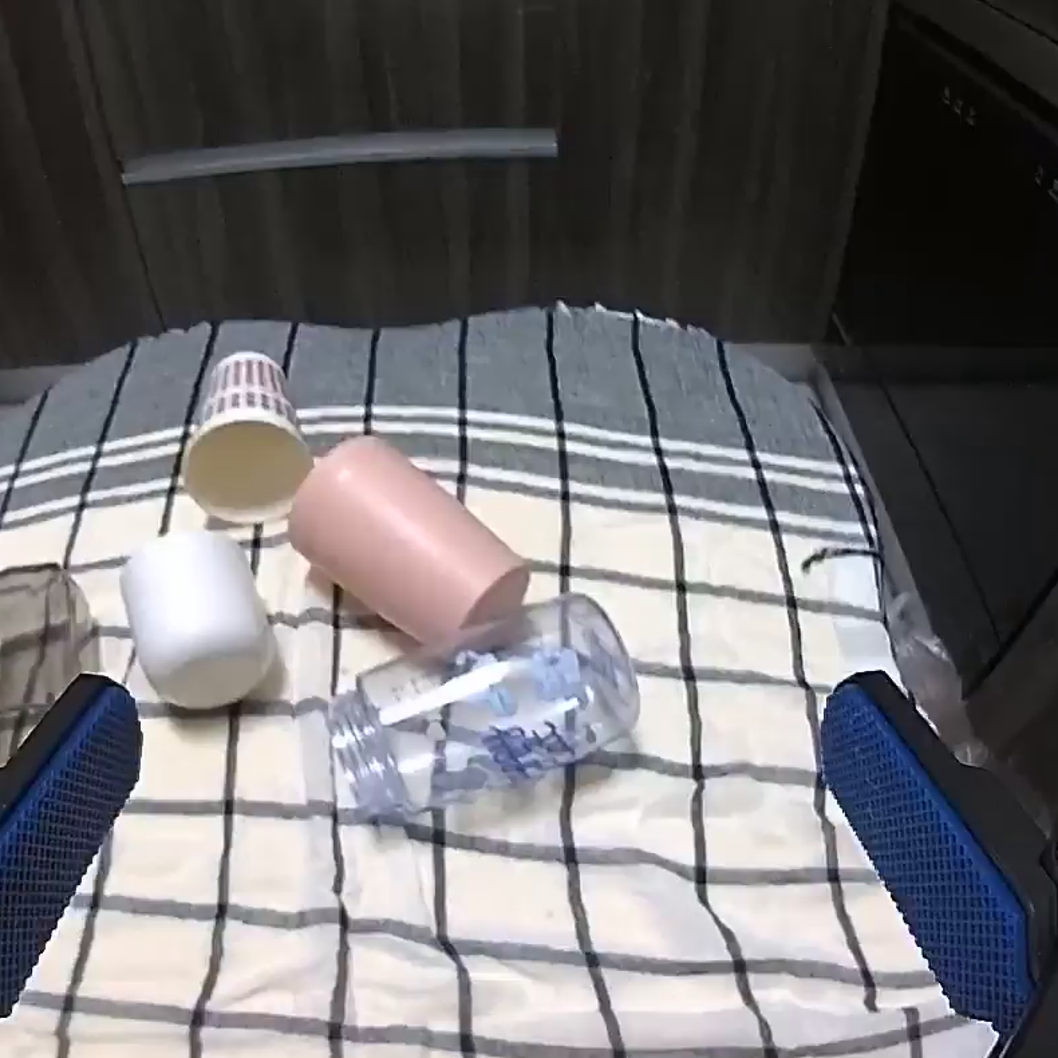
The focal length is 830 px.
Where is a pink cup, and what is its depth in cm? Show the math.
Location: (374, 518)
Edges: (362, 603), (450, 495)
Span in pixels = √((450 - 362)² + (603 - 495)²) = 139 px
Real span ≈ 6.7 cm
Distance = focal length × real span / span in pixels = 830 × 6.7 / 139 = 40.0 cm
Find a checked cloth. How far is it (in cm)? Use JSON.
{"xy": [619, 1009], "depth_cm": 26.4}
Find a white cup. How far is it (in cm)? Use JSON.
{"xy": [202, 646], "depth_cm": 34.0}
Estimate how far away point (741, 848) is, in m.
0.312
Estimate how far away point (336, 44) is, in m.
0.896
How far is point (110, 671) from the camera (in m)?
0.388
